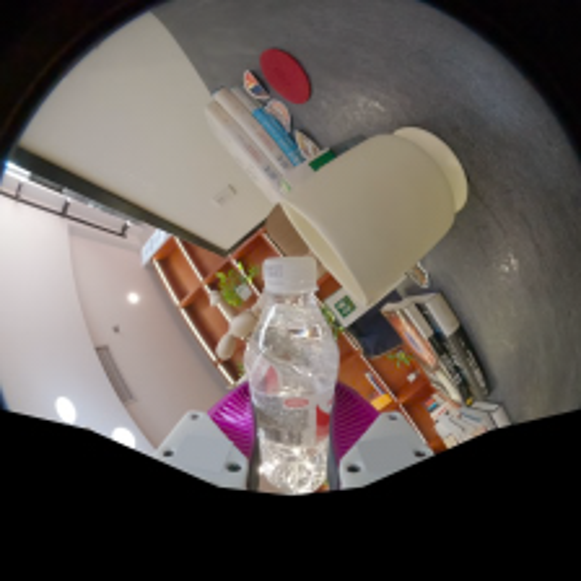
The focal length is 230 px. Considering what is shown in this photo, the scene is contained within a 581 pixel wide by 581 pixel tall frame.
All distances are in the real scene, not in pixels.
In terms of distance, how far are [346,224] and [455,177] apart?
0.091 m

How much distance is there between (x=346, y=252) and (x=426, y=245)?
2.33 inches

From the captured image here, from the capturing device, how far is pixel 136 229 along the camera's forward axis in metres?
2.430

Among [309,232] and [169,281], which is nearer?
[309,232]

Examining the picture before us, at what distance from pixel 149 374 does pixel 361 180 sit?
6.976 ft

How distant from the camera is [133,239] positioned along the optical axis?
7.898ft

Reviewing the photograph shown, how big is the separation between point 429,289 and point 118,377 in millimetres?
1950

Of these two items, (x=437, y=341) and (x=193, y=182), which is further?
(x=193, y=182)

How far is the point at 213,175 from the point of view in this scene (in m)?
0.715

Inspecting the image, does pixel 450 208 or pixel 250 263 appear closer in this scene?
pixel 450 208

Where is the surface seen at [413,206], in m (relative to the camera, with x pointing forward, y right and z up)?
(0.103, 0.066, 0.045)

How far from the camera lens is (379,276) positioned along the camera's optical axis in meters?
0.113

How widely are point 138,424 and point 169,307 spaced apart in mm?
1608

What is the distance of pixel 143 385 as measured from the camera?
146.3 cm

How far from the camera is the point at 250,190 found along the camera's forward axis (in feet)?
3.110

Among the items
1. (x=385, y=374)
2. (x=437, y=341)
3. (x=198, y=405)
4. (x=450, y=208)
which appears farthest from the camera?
(x=385, y=374)

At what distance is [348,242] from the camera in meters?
0.102

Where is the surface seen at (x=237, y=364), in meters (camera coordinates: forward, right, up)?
(2.487, -0.628, -0.865)

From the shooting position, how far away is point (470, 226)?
134mm

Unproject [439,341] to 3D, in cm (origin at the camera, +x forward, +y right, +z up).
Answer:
(28.3, 22.4, -7.8)

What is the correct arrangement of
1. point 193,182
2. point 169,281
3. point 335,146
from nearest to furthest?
point 335,146
point 193,182
point 169,281

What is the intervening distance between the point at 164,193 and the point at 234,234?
0.596m

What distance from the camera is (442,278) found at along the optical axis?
0.778 ft
